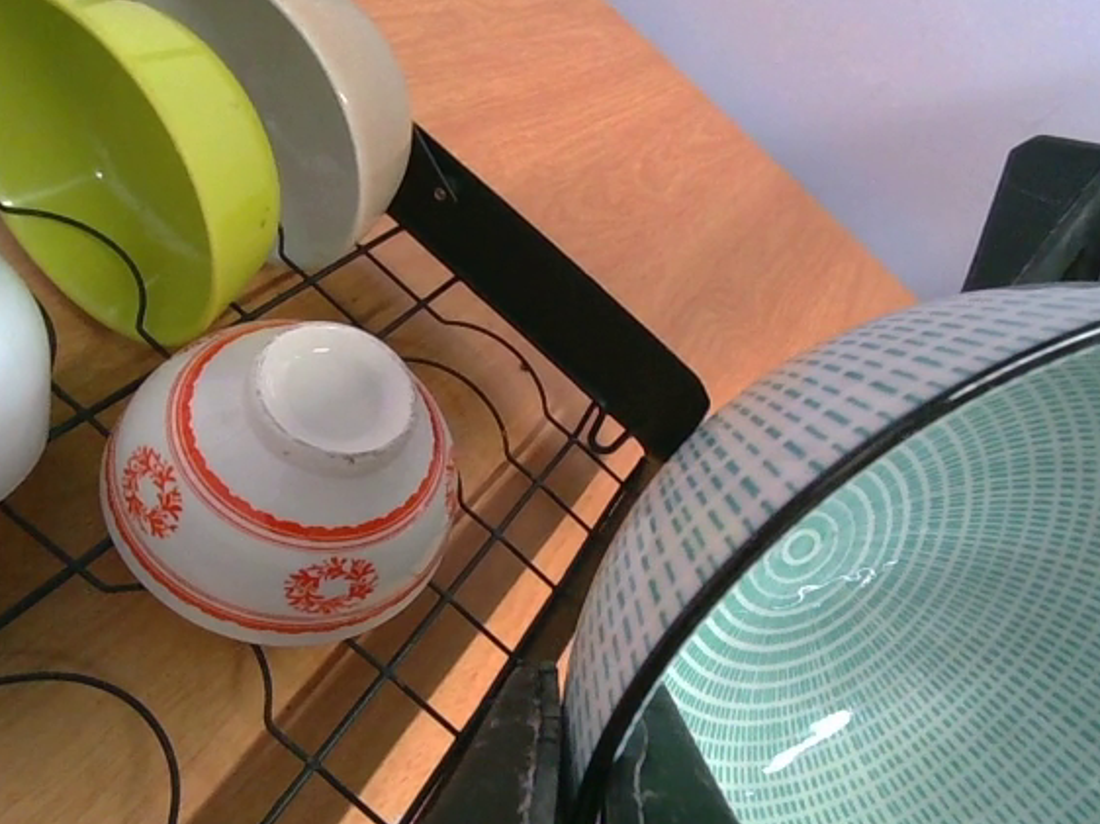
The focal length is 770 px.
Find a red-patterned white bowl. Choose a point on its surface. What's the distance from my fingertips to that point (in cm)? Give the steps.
Where the fingertips would meet: at (583, 711), depth ~ 9.5 cm
Red-patterned white bowl: at (282, 476), depth ~ 21.3 cm
Ahead = object depth - fingertip depth = 21.3 - 9.5 = 11.8 cm
Right of the fingertips ~ -8.3 cm
Down from the fingertips ~ -2.4 cm
Distance = sqrt(ahead**2 + right**2 + down**2) = sqrt(11.8**2 + (-8.3)**2 + (-2.4)**2) = 14.6 cm
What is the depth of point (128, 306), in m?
0.28
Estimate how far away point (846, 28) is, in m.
0.67
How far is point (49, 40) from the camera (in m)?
0.24
